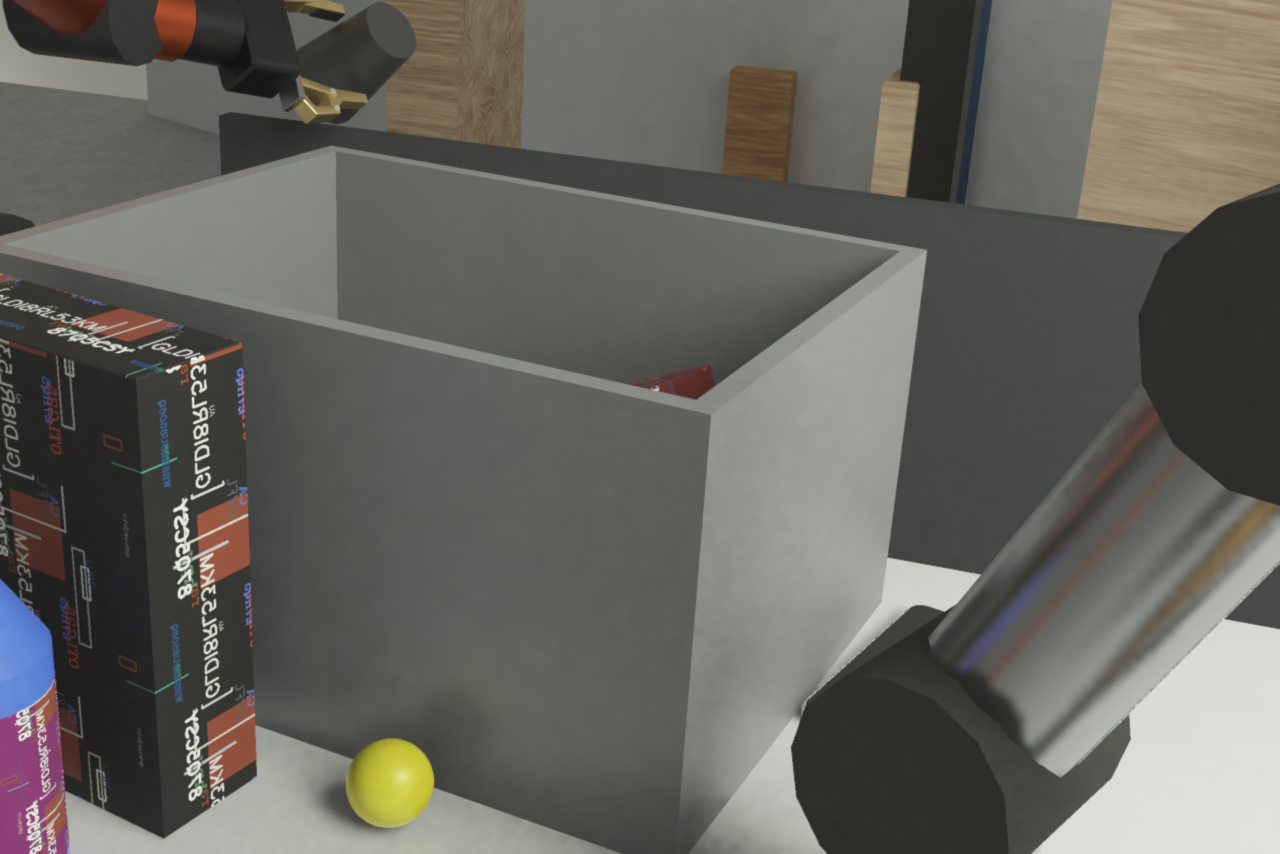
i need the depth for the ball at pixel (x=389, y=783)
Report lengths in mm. The ball at pixel (x=389, y=783) lies at roughly 718 millimetres from the camera.
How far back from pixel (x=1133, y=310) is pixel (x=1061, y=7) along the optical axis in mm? Subtracting the depth of pixel (x=1133, y=310) from that of pixel (x=1061, y=7) gives 2171 millimetres.
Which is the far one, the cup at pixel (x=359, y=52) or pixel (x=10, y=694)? Of the cup at pixel (x=359, y=52) and pixel (x=10, y=694), the one with the larger depth is the cup at pixel (x=359, y=52).
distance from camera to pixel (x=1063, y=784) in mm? Pixel (x=1063, y=784) has a depth from the camera of 577 millimetres.
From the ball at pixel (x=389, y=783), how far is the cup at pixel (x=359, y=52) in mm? The direct distance between the ball at pixel (x=389, y=783) and the cup at pixel (x=359, y=52) works out to 756 millimetres.
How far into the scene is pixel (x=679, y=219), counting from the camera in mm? The depth of pixel (x=679, y=219) is 941 millimetres.
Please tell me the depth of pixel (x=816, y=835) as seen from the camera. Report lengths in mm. The scene depth at pixel (x=816, y=835) is 604 millimetres.
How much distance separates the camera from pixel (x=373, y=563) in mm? Looking through the camera, pixel (x=373, y=563) is about 742 millimetres away.
